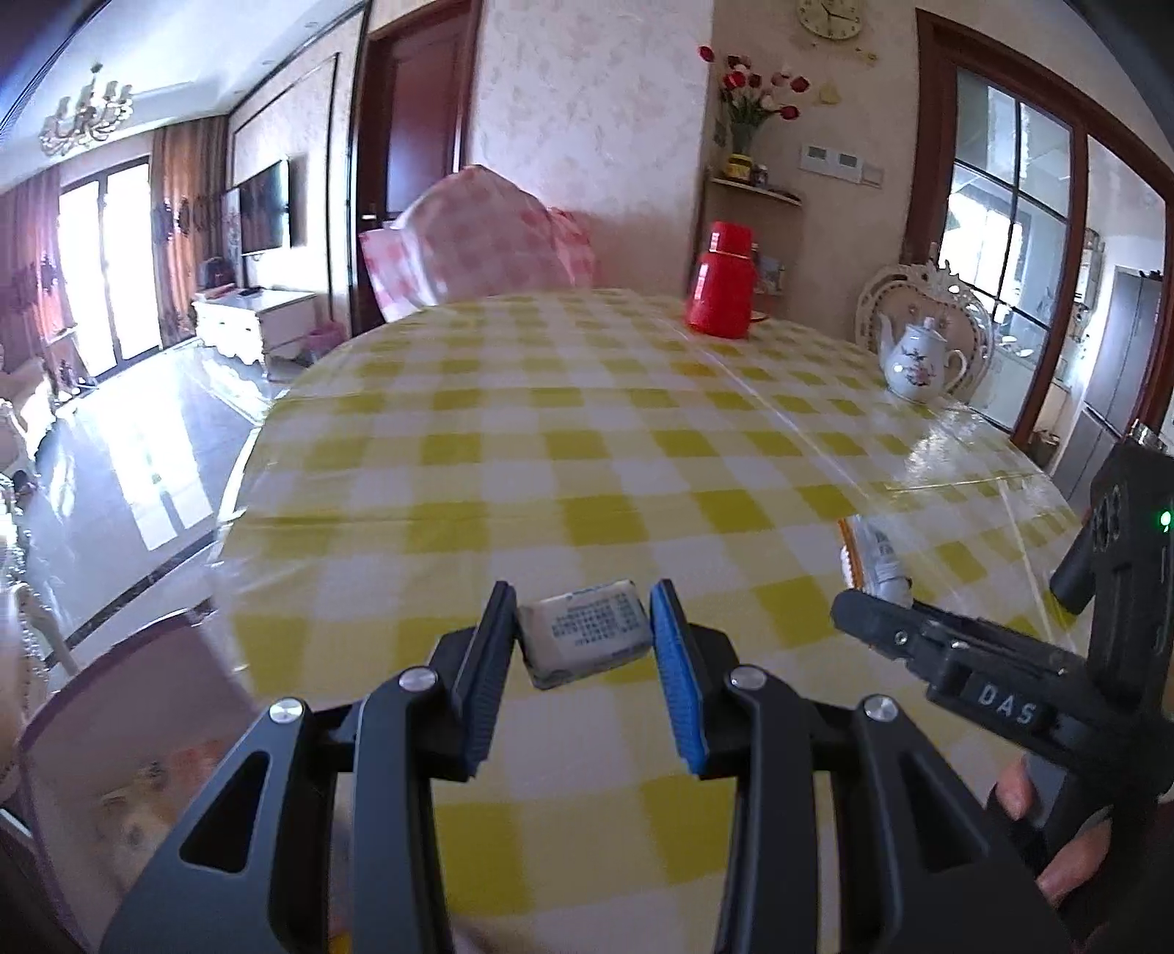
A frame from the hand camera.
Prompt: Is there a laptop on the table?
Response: No, there isn't.

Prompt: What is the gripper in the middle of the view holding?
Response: It is holding a small pale rectangular packet with printed text on it.

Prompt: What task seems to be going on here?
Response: Someone seems to be using hand-held grippers to pick up and move small items at a dining table.

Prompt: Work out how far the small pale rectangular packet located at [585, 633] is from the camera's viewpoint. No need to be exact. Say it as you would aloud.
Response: eleven centimetres

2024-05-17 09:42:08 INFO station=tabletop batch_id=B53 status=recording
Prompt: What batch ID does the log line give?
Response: B53

